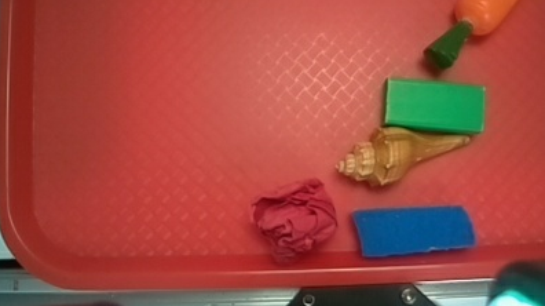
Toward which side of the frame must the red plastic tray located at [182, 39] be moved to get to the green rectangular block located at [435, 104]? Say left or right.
right
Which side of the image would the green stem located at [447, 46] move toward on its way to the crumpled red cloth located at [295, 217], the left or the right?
left
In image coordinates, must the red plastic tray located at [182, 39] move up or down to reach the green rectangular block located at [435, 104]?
down
